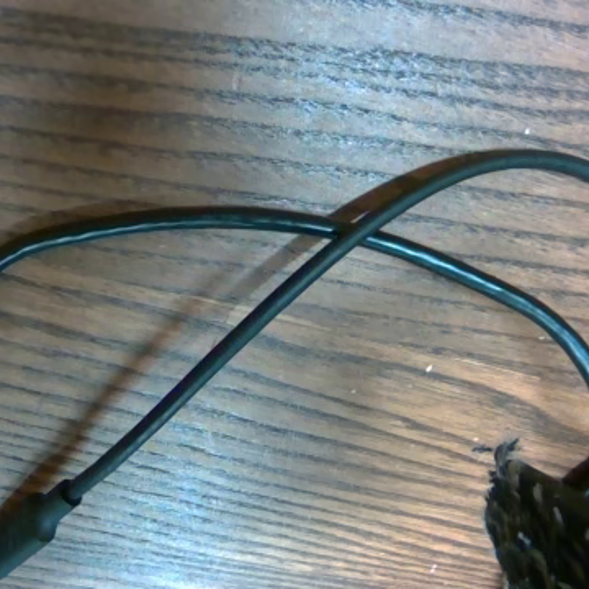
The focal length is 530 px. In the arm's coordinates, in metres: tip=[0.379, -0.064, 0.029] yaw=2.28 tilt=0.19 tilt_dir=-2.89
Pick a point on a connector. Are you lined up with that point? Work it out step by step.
Connector: at (20, 534)
Spot straight below the gripper: (218, 393)
Offset right in the picture ≈ -0.049 m
Offset up in the picture ≈ -0.034 m
Picture right, in the arm's axes = (cos(yaw), sin(yaw)) = (cos(2.28), sin(2.28)) = (-0.651, 0.759)
Picture up, in the arm's axes = (-sin(yaw), cos(yaw)) = (-0.759, -0.651)
Move = offset right × picture right + offset up × picture up = -0.049 × (-0.651, 0.759) + (-0.034) × (-0.759, -0.651) = (0.058, -0.015) m
New position = tip + move = (0.379, -0.064) + (0.058, -0.015) = (0.437, -0.079) m
Distance to move = √(0.058² + (-0.015)²) = 0.060 m
Lined up (within 0.02 m)? 0.060 ≥ 0.02, so no
